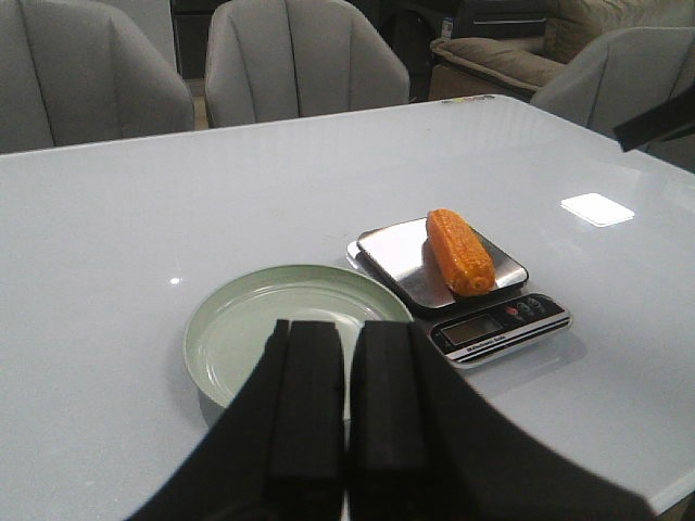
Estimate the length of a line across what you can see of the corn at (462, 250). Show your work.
Real size ≈ 4.7 cm
Endpoints: (435, 262), (481, 242)
Apparent size = √((481 - 435)² + (262 - 242)²) = 50 px
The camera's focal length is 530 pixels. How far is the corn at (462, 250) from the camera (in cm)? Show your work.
Distance from the camera = focal length × real size / apparent size = 530 × 4.7 / 50 = 49.8 cm
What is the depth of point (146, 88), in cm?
104.5
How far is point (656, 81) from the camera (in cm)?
113.6
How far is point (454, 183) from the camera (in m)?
0.786
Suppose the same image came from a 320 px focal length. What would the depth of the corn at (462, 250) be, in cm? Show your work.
Distance from the camera = focal length × real size / apparent size = 320 × 4.7 / 50 = 30.1 cm
